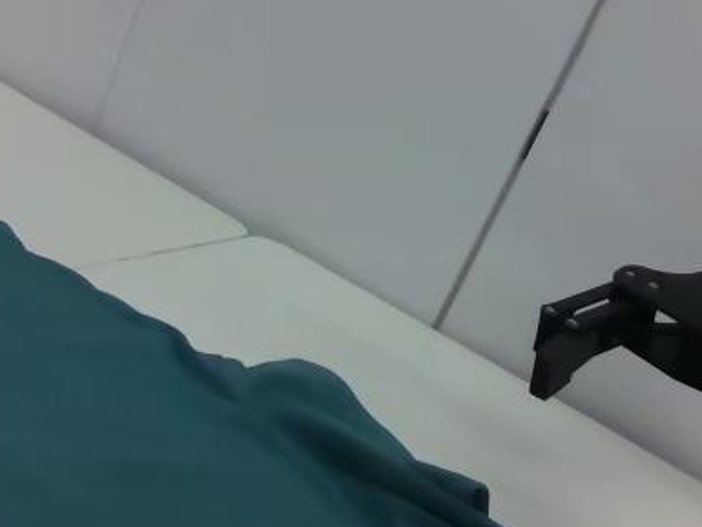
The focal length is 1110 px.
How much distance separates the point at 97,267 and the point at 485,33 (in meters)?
0.372

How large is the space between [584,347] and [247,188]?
48.1 cm

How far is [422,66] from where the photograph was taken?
932 mm

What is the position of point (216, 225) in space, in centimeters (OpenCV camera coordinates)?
(-11.8, -3.4, 97.0)

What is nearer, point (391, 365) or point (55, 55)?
point (391, 365)

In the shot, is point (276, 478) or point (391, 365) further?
point (391, 365)

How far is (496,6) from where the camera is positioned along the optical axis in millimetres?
903

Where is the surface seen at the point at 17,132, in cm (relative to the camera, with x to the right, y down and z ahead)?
(-29.5, -11.7, 96.7)

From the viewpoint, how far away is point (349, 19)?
3.121ft

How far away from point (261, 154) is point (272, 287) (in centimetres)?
17.3

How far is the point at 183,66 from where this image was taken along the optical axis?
40.22 inches

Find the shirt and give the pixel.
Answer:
(17,462)

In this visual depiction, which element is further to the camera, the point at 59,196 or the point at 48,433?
the point at 59,196

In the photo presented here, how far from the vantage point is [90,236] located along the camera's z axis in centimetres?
80.3

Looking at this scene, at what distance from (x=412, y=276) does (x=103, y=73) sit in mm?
363

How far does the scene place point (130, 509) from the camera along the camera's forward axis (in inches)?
19.35

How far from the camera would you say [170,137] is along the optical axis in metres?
1.039

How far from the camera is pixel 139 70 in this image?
1.041 m
